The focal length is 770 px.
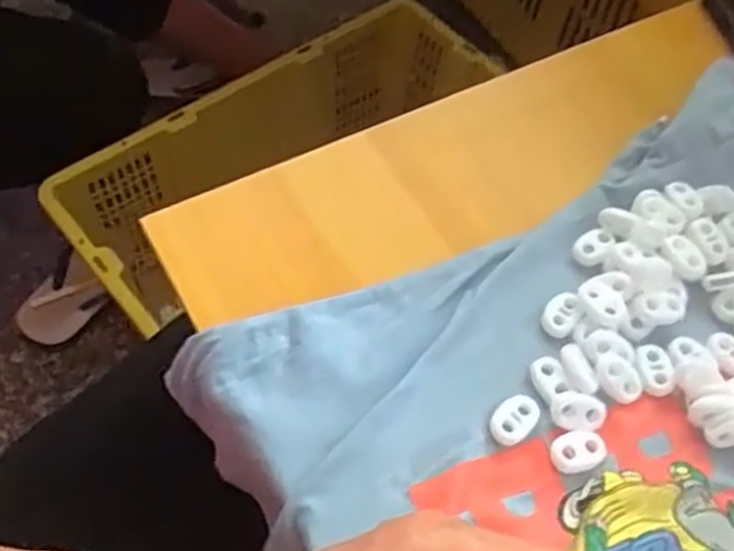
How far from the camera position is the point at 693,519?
0.298 meters

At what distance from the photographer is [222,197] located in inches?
14.58

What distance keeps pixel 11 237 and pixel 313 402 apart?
751mm

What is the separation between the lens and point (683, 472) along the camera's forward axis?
1.007ft

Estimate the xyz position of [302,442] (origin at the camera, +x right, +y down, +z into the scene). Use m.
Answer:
(-0.025, 0.065, 0.302)

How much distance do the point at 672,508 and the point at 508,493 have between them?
0.064 m

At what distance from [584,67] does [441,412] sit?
21.4 centimetres

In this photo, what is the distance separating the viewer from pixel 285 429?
0.305 m

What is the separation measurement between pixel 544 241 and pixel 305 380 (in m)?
0.129

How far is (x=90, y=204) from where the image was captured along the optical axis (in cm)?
76.7

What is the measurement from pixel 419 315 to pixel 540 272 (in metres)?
0.062

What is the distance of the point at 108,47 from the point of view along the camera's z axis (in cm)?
81.1

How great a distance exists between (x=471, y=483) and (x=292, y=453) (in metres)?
0.070

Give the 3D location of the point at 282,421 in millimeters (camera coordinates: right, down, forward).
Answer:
(-33, 58, 307)

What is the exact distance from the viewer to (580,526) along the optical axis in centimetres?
29.2

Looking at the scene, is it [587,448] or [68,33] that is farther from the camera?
[68,33]

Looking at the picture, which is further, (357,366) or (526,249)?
(526,249)

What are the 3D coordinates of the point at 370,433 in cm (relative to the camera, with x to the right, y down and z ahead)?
(0.2, 6.2, 30.3)

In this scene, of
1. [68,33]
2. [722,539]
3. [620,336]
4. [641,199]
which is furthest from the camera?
[68,33]

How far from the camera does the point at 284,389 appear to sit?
0.316 meters

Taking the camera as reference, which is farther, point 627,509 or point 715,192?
point 715,192

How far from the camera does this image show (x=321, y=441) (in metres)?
0.301

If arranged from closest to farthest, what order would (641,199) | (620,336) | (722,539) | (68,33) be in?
(722,539) → (620,336) → (641,199) → (68,33)
